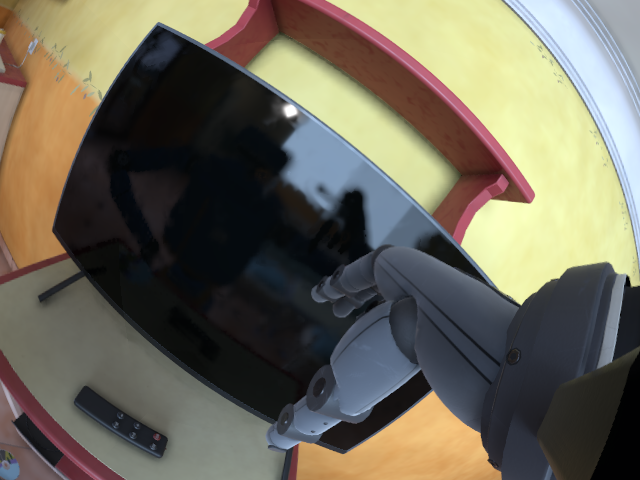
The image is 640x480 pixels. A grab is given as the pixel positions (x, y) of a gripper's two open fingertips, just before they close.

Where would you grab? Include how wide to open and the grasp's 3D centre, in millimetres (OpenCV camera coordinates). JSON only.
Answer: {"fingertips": [[112, 440], [127, 410]], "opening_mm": 66, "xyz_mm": [-304, 282, 231]}

